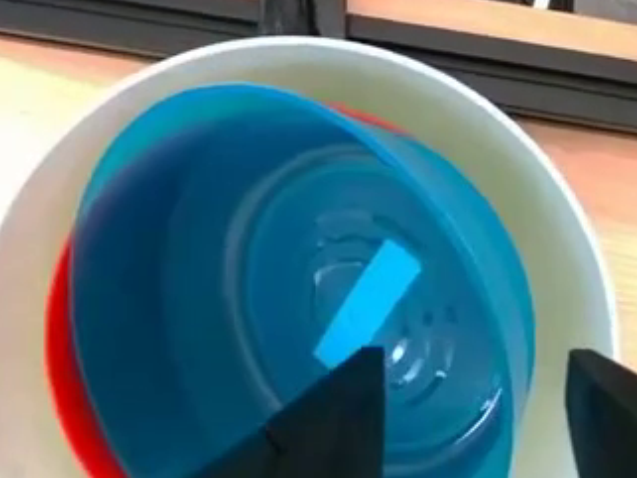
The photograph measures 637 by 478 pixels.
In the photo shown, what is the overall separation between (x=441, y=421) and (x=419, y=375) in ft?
0.05

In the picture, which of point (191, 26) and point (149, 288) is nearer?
point (149, 288)

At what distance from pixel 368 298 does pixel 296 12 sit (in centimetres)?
8.4

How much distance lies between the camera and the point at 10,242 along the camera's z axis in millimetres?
170

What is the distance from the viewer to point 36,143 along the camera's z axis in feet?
0.74

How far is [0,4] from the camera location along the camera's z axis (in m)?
0.22

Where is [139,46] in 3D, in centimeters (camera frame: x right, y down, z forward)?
(-5.3, -5.8, 20.9)

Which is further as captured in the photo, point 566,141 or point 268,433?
point 566,141

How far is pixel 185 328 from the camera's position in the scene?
0.19 meters

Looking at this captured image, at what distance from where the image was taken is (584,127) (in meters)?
0.20

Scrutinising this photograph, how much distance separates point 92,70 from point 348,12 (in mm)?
86

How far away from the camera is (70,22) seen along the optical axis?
21.4 cm

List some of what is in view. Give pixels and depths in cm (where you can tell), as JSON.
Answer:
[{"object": "black frame rail", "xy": [624, 70], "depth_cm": 18.3}, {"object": "white bowl", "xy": [574, 272]}]

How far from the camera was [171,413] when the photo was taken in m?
0.18

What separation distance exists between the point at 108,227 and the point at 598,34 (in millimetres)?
157

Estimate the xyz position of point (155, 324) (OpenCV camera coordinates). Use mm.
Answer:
(-43, 23, 181)

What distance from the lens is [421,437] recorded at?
18.5 cm
